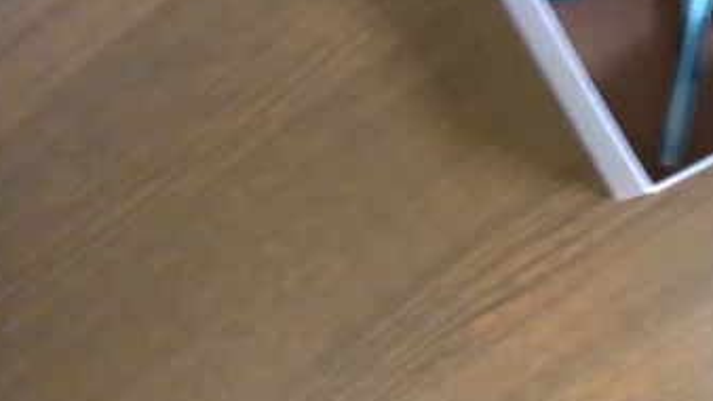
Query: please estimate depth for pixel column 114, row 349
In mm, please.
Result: around 441 mm
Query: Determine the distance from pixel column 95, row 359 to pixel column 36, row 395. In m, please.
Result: around 0.046 m
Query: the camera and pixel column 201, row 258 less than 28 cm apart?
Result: no
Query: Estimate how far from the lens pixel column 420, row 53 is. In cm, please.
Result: around 40.4 cm
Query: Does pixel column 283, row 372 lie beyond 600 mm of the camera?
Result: no
